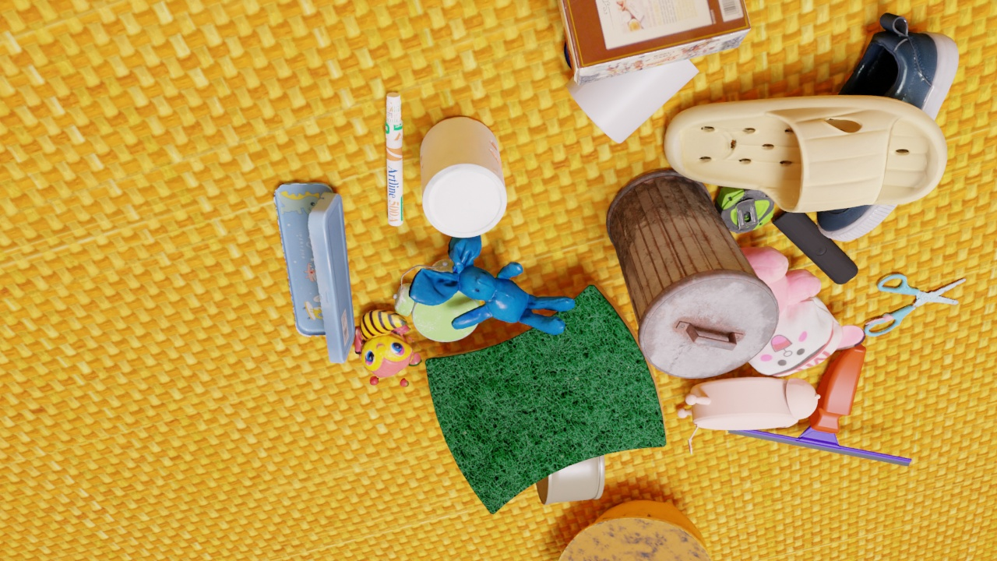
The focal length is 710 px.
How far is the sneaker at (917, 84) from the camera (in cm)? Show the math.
Edges: (923, 32), (828, 238)
Actual size across the view ~ 23.2 cm
Size in pixels = sqrt((923 - 828)**2 + (238 - 32)**2) = 227 px
Distance from the camera = focal length * actual size / size in pixels = 710 * 23.2 / 227 = 72.6 cm
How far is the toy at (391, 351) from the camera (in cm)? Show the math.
Edges: (366, 312), (396, 374)
Actual size across the view ~ 8.4 cm
Size in pixels = sqrt((396 - 366)**2 + (374 - 312)**2) = 69 px
Distance from the camera = focal length * actual size / size in pixels = 710 * 8.4 / 69 = 86.4 cm
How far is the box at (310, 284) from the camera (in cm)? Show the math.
Edges: (305, 182), (333, 362)
Actual size across the view ~ 20.2 cm
Size in pixels = sqrt((333 - 305)**2 + (362 - 182)**2) = 182 px
Distance from the camera = focal length * actual size / size in pixels = 710 * 20.2 / 182 = 78.8 cm
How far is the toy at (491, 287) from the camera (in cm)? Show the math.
Edges: (448, 252), (564, 330)
Actual size across the view ~ 15.3 cm
Size in pixels = sqrt((564 - 448)**2 + (330 - 252)**2) = 140 px
Distance from the camera = focal length * actual size / size in pixels = 710 * 15.3 / 140 = 77.6 cm
